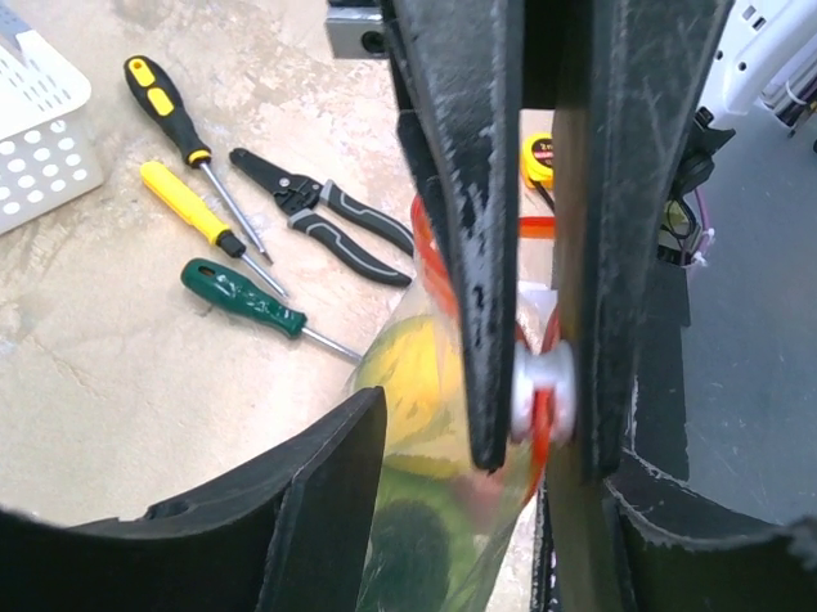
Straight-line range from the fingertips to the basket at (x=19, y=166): 0.351 m.
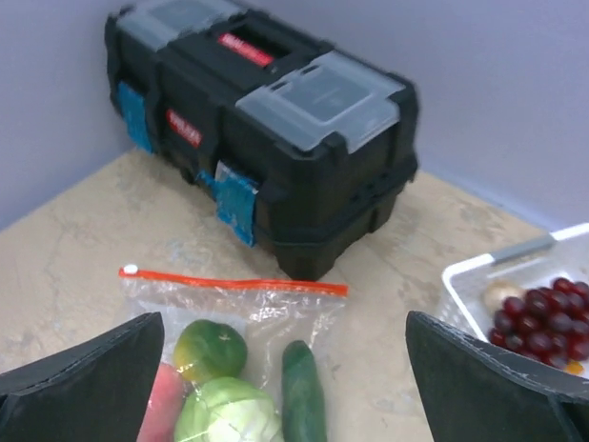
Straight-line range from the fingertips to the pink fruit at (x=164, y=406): 0.286 m.
